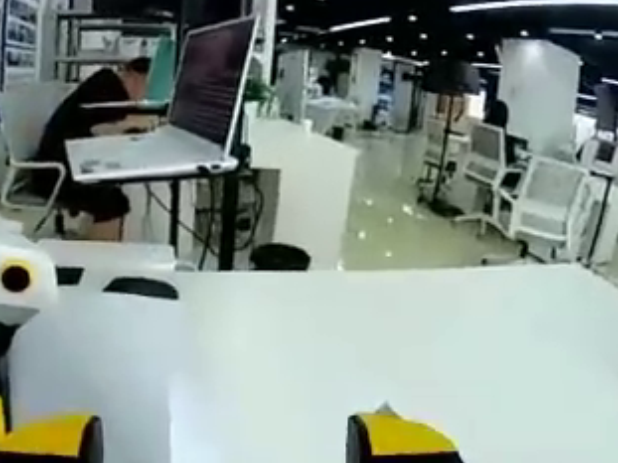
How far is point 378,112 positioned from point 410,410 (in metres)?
5.49

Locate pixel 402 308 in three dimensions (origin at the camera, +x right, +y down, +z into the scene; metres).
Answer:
(0.138, 0.111, 0.592)

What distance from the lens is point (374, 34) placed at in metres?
5.42

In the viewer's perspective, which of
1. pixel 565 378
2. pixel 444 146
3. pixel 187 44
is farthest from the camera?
pixel 444 146

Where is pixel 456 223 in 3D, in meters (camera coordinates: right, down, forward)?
(1.476, -0.076, 3.997)

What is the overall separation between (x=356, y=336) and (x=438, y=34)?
603.5 cm

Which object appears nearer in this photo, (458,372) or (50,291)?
(50,291)

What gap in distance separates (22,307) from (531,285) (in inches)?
32.50

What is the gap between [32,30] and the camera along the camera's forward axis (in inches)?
120.06

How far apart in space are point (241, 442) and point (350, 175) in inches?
73.75

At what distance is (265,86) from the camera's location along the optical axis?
10.595 feet

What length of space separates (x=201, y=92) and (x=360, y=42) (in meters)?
5.26

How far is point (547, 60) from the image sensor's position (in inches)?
196.49

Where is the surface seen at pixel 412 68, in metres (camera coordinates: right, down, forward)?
(1.516, -2.228, 5.418)

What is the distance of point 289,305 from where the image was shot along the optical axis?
555 millimetres

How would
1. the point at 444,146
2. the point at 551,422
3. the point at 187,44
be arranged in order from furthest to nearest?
the point at 444,146, the point at 187,44, the point at 551,422

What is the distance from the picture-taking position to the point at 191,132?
78.0 cm

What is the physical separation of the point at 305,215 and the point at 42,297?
1.90m

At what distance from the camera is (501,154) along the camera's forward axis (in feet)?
10.77

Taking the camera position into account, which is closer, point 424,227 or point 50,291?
point 50,291

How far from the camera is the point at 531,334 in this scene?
1.862 feet

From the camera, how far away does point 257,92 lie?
3.12 m

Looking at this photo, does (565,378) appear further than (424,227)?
No
